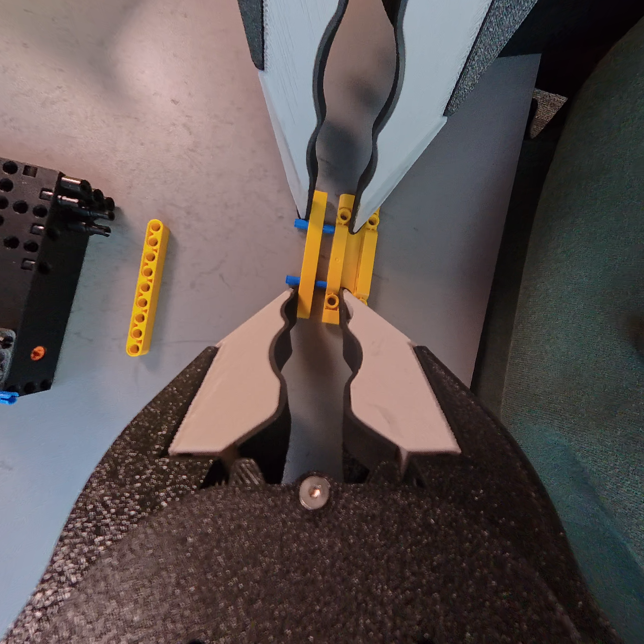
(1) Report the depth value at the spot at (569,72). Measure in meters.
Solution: 0.181 meters
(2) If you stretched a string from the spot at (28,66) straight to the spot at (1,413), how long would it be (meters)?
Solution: 0.182 meters
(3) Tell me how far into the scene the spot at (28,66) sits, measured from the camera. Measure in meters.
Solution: 0.143 meters
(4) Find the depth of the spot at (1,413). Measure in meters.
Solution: 0.138 meters
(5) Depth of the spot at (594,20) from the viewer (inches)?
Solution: 6.4 inches
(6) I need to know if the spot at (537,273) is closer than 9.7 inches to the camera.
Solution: Yes
